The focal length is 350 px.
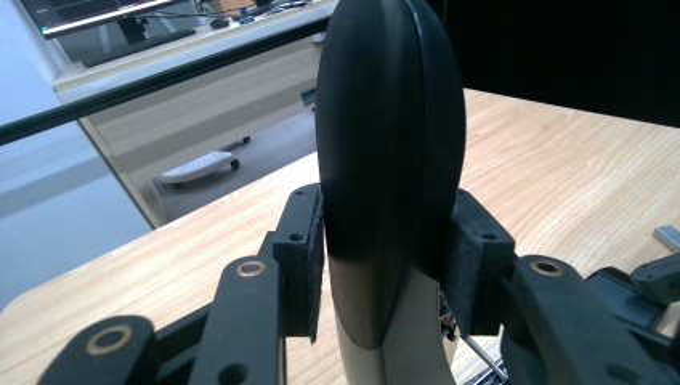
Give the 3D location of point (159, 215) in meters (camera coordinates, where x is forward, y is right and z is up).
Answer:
(1.503, -0.781, -0.105)

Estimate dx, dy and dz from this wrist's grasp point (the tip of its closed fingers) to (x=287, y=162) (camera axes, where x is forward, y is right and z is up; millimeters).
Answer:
(1722, -281, 158)

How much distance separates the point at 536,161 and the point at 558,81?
1064 millimetres

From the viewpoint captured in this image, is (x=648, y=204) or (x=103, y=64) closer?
(x=648, y=204)

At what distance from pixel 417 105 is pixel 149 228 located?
60.15 inches

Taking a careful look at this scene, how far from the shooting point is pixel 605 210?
0.341 meters

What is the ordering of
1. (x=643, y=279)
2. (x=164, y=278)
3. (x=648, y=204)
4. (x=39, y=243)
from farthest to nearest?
1. (x=39, y=243)
2. (x=164, y=278)
3. (x=648, y=204)
4. (x=643, y=279)

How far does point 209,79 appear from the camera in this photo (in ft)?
4.317

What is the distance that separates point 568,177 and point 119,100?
1027 millimetres

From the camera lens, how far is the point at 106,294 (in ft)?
1.352

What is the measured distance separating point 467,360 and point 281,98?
140.4 centimetres

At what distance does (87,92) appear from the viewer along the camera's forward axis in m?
1.078

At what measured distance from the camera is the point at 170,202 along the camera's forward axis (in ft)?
5.779

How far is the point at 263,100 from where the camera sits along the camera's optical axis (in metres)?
1.473

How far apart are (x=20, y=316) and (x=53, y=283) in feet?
0.166

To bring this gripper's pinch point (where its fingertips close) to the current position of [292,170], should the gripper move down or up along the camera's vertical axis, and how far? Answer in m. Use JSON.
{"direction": "up", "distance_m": 0.040}

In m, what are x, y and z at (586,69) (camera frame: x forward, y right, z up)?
(1.162, 0.833, 0.411)

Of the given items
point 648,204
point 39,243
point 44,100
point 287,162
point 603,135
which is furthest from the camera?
point 287,162

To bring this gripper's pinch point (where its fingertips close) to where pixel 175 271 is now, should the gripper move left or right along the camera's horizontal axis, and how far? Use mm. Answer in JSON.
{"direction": "left", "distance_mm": 208}

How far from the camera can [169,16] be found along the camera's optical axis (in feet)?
5.335

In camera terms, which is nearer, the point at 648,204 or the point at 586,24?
the point at 648,204

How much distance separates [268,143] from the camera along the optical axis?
6.835 feet

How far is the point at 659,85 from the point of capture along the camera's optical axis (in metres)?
1.020

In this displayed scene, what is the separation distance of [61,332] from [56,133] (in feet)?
3.279

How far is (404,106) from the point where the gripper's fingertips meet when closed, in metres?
0.050

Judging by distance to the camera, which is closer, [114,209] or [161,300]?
[161,300]

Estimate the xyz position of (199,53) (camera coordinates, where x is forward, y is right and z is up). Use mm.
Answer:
(1061, -428, 423)
